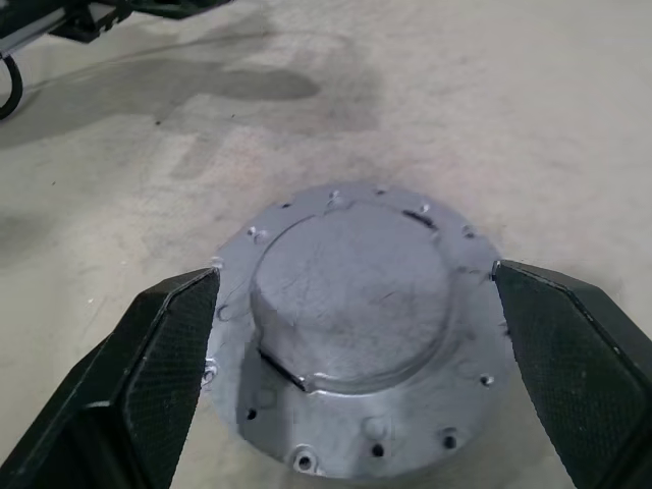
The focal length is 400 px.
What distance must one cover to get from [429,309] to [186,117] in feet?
0.600

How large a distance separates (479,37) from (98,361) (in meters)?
0.276

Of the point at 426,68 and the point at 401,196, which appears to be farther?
the point at 426,68

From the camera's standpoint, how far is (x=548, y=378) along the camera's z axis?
3.03 inches

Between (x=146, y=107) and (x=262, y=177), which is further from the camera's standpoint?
(x=146, y=107)

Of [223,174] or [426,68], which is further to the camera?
[426,68]

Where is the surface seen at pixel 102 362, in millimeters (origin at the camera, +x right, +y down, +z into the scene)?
(-33, 18, 62)

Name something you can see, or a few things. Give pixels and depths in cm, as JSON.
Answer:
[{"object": "lid", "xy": [350, 281], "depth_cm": 11.5}]

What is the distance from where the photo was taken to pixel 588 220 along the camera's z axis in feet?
0.531

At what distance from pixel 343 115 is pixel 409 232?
0.114m

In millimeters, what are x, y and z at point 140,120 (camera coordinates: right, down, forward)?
(-103, -71, 232)

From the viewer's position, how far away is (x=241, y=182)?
194mm

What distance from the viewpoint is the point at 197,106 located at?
0.235 meters

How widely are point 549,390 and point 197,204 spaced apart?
0.518 feet

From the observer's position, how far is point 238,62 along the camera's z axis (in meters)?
0.260

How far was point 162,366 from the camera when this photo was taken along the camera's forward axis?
6.8 cm

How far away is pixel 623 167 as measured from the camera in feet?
0.579

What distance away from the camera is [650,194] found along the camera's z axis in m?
0.167
